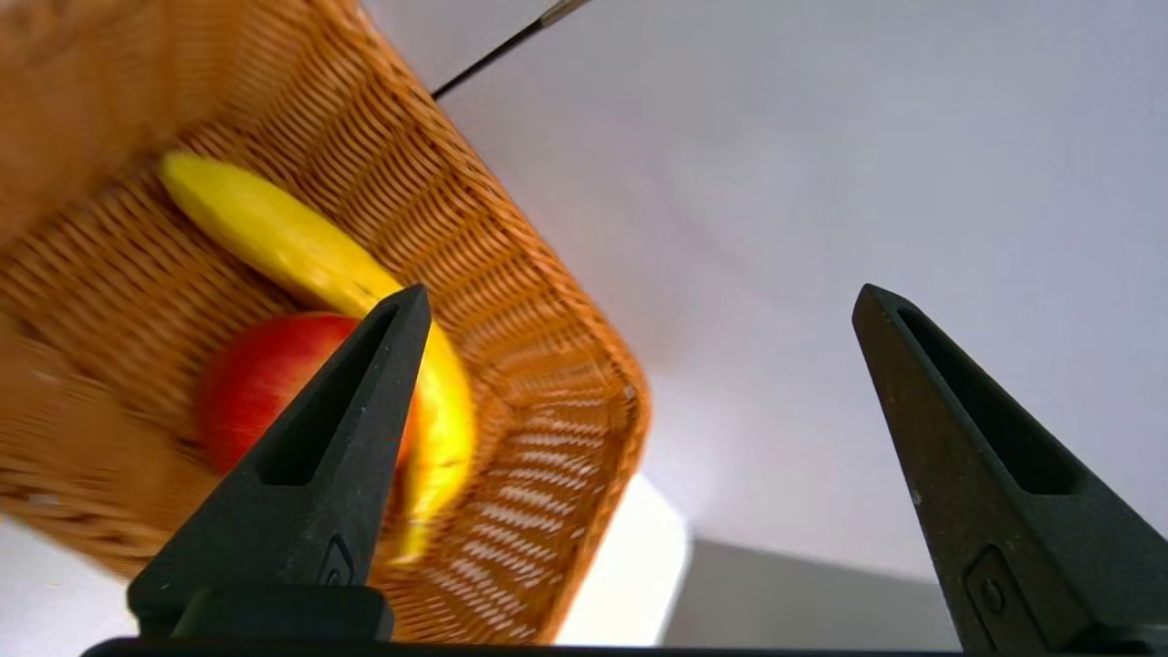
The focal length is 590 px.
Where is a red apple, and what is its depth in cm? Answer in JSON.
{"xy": [261, 370], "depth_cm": 24.5}
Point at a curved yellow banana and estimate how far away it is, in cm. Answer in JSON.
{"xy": [261, 224], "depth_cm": 25.4}
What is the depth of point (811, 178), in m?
0.220
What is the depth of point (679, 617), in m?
0.499
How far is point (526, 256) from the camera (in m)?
0.285
